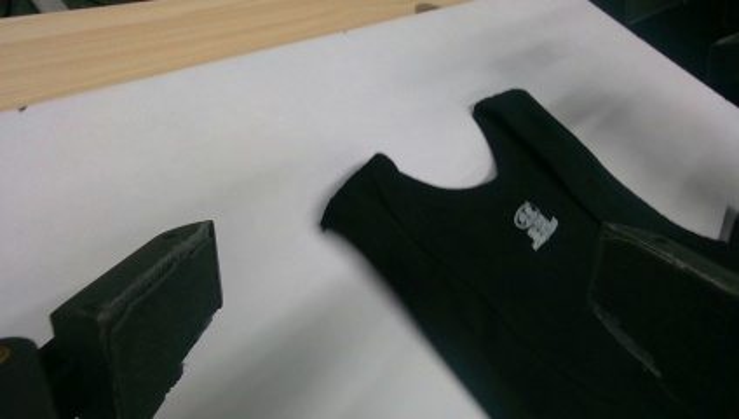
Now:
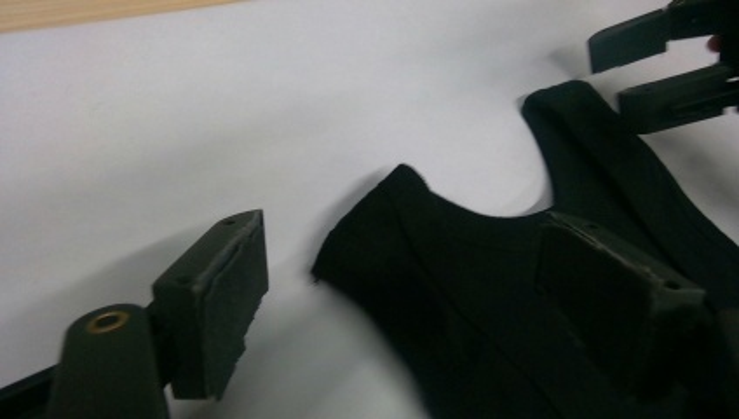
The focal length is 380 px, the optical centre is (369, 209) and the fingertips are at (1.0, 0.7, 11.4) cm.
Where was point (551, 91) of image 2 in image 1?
[494, 99]
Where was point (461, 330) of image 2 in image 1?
[427, 262]
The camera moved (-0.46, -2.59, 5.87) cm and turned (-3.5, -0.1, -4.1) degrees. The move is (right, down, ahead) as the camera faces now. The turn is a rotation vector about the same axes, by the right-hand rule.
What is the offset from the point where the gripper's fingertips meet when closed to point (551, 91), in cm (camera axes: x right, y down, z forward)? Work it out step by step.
Match in image 1: (494, 99)
Lens distortion: small
Corrected for the turn = (494, 99) rotated by (3.5, 0.1, 4.1) degrees = (506, 83)
Disparity in x = 506 − 551 = -45 px
Pixels from centre = 506 − 369 = 137 px
Depth = (focal length × move right − pixels from centre × move ahead) / disparity = (380 × (-0.46) − 137 × 5.87) / (-45) = (-174.8 − 804.19) / (-45) = -978.99 / (-45) = 21.8 cm
Right of the camera = (x − centre x) × depth / focal length = (551 − 369) × 21.8 / 380 = 10.4 cm
Down from the camera = (y − centre y) × depth / focal length = (91 − 209) × 21.8 / 380 = -6.8 cm
From the fingertips = (right, down, depth) − fingertips = (10.4, -6.8, 21.8) − (1.0, 0.7, 11.4) = (9.4, -7.5, 10.4) cm
Between the fingers? no
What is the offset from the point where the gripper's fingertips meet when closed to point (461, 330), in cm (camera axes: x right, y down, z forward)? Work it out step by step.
Match in image 1: (427, 262)
Lens distortion: small
Corrected for the turn = (427, 262) rotated by (3.5, 0.1, 4.1) degrees = (424, 243)
Disparity in y = 243 − 330 = -87 px
Pixels from centre = 243 − 209 = 34 px
Depth = (focal length × move down − pixels from centre × move ahead) / disparity = (380 × (-2.59) − 34 × 5.87) / (-87) = (-984.2 − 199.58) / (-87) = -1183.78 / (-87) = 13.6 cm
Right of the camera = (x − centre x) × depth / focal length = (461 − 369) × 13.6 / 380 = 3.3 cm
Down from the camera = (y − centre y) × depth / focal length = (330 − 209) × 13.6 / 380 = 4.3 cm
From the fingertips = (right, down, depth) − fingertips = (3.3, 4.3, 13.6) − (1.0, 0.7, 11.4) = (2.3, 3.6, 2.2) cm
Between the fingers? no
